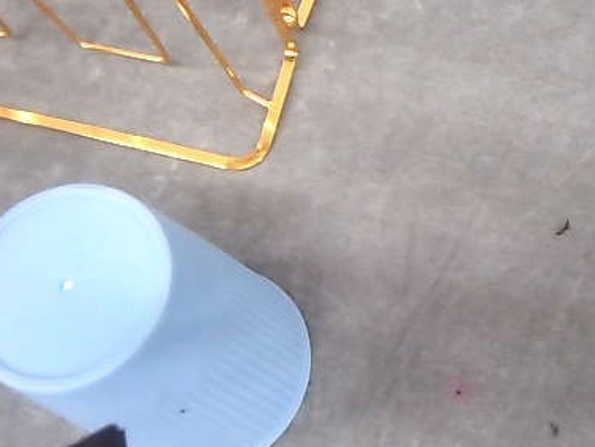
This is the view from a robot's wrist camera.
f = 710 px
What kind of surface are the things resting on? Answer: A plain, mottled grey surface
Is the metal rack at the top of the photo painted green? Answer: No, the metal rack is gold-coloured.
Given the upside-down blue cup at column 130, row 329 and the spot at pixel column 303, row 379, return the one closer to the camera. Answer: Closer: the upside-down blue cup at column 130, row 329
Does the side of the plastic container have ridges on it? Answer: Yes, it has ridges.
